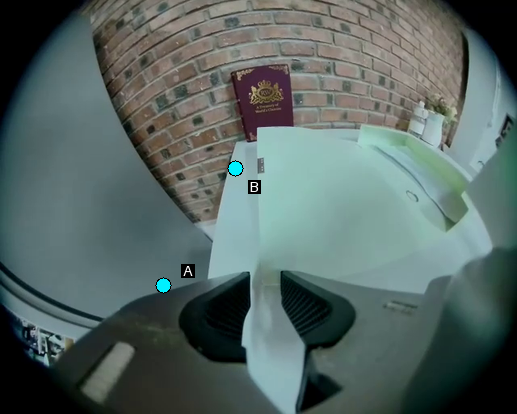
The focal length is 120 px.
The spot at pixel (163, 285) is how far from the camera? 33 cm
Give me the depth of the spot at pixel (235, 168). 27 cm
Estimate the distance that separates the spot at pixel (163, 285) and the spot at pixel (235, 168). 49 cm
